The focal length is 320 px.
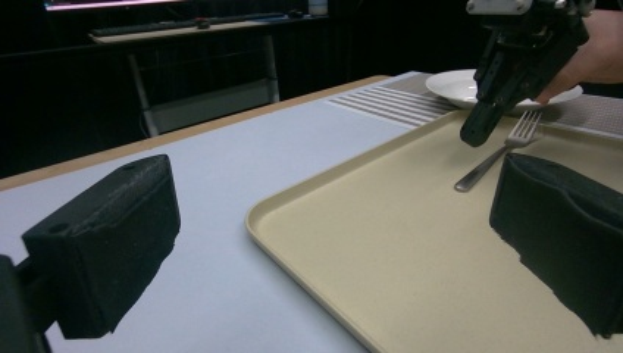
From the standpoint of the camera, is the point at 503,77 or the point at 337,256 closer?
the point at 337,256

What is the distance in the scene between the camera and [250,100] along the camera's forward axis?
1789 mm

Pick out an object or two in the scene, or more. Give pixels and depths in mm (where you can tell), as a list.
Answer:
- plate (472, 87)
- fork (491, 156): 357 mm

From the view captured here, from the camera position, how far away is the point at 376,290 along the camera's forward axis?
212 millimetres

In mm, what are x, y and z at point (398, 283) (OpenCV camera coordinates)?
(59, 72, 215)

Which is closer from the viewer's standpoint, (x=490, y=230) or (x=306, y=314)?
(x=306, y=314)

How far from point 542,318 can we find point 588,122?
377 mm

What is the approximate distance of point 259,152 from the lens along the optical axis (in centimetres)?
41.4

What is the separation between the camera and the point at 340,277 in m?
0.223

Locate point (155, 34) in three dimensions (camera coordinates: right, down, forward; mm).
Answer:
(-600, -544, 1213)

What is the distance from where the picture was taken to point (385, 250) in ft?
0.794

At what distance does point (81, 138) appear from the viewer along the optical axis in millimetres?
1473

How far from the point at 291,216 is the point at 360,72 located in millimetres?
1503

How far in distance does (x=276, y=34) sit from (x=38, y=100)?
1.050m

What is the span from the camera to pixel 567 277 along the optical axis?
70mm

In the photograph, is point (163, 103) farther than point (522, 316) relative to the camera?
Yes

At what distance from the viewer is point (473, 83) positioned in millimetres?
550

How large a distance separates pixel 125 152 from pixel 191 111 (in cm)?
129.5
